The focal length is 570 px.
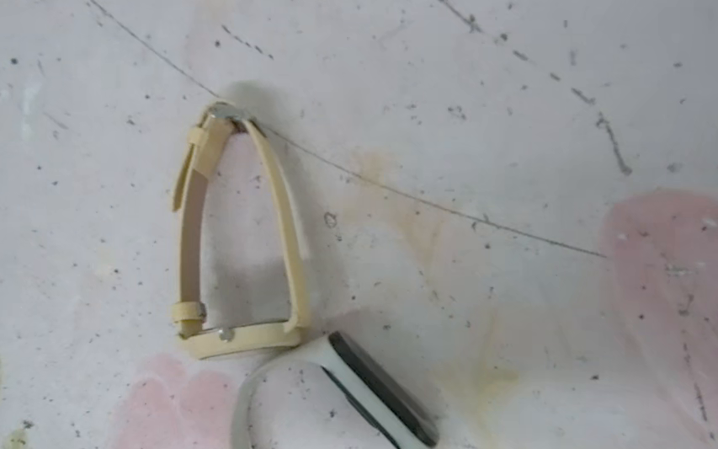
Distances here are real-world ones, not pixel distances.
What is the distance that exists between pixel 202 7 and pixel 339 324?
0.372 ft

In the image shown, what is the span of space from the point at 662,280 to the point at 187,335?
0.146 m

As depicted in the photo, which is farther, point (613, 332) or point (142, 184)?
point (142, 184)

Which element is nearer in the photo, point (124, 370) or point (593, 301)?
point (593, 301)

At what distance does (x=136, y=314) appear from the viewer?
0.201 metres

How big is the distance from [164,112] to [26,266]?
0.258 ft

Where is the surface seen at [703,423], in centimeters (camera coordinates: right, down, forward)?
(10.2, 5.7, 17.4)

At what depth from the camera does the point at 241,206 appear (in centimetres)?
19.8

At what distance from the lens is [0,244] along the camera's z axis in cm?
21.1

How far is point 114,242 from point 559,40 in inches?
6.37

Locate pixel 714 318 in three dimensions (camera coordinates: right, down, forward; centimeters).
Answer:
(10.4, 2.7, 17.6)

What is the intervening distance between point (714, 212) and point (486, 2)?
9.0 centimetres

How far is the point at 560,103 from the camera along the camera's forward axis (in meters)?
0.186

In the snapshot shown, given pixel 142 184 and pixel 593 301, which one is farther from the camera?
pixel 142 184

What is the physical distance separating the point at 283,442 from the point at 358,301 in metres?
0.054

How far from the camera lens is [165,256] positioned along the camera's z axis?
0.201 metres

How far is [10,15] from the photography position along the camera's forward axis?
217 millimetres

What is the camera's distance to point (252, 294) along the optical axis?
195 mm

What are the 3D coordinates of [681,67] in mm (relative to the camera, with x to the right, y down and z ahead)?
(92, -40, 182)

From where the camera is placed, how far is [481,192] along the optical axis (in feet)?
0.615

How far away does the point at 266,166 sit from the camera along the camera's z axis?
19.4 centimetres
